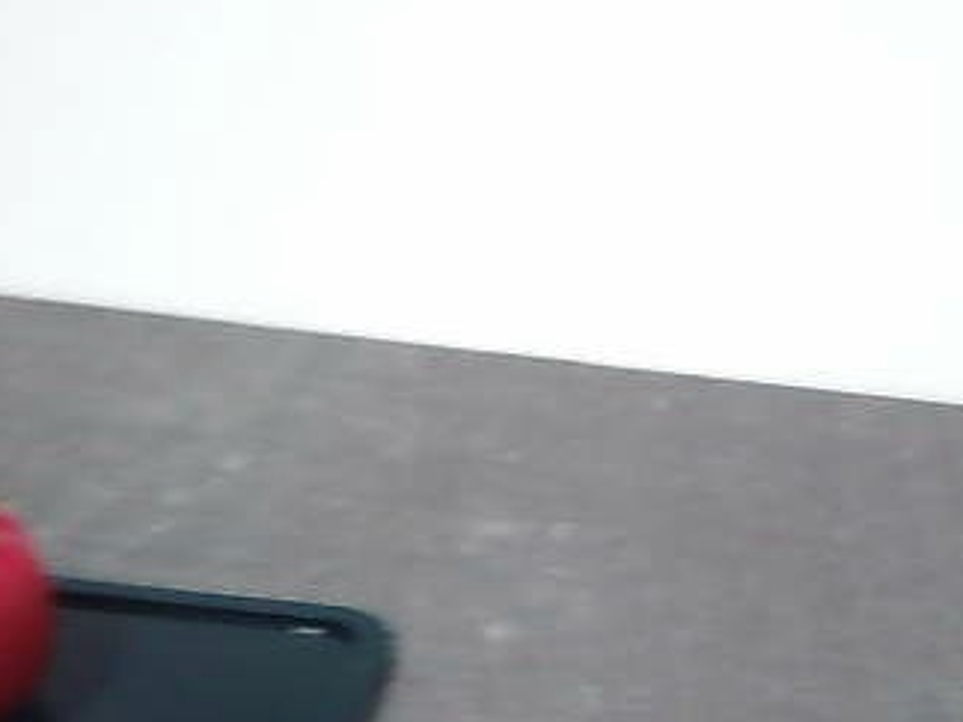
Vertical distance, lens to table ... 0.295 meters
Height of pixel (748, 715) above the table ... 0.000 meters
